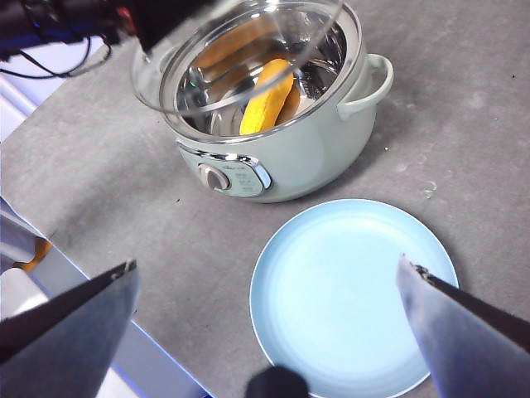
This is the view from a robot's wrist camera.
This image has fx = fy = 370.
If the arm reached for the image centre instead of the plate at x=351, y=294, which way would it be off from the plate at x=351, y=294, right or left?
Answer:
Left.
To keep clear of the lid at x=240, y=49, should the operator jog the gripper to the right or left, as seen in the camera image?
Answer:
Right.
